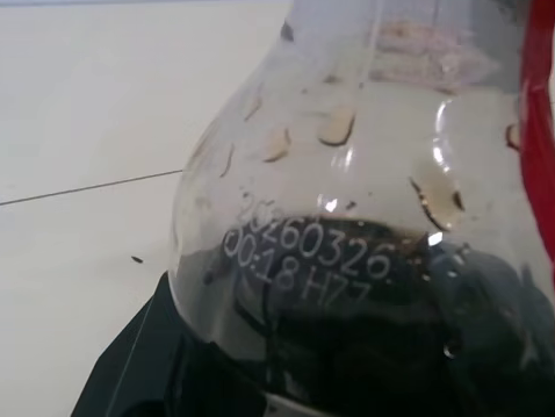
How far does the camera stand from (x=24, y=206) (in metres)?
0.231

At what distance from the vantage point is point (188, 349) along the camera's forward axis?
0.225ft

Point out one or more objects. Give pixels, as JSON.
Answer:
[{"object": "bottle", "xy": [388, 235]}]

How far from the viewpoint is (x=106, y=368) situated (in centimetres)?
6.5

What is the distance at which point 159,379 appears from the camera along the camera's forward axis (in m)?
0.062

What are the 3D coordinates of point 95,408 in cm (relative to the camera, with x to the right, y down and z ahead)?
(-2.4, 2.6, 6.0)

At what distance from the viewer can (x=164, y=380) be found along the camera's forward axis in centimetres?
6.2

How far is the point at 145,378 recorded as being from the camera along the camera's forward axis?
6.3 centimetres

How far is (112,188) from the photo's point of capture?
0.243 meters

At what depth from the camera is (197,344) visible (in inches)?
2.69
